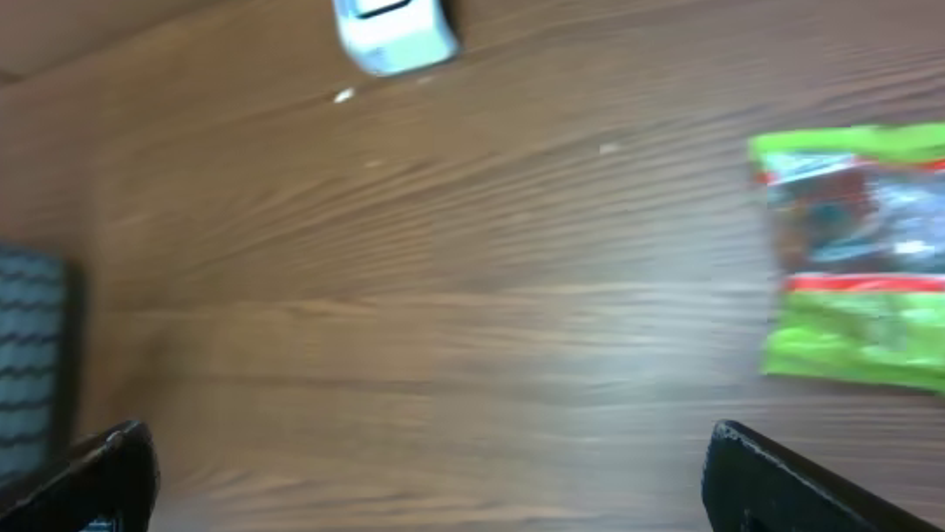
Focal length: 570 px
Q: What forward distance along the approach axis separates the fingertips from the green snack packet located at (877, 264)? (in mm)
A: 209 millimetres.
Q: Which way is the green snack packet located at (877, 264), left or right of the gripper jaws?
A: Right.
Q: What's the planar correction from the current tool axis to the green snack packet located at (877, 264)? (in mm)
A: Right by 250 millimetres, down by 69 millimetres.
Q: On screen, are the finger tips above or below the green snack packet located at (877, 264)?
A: Below.
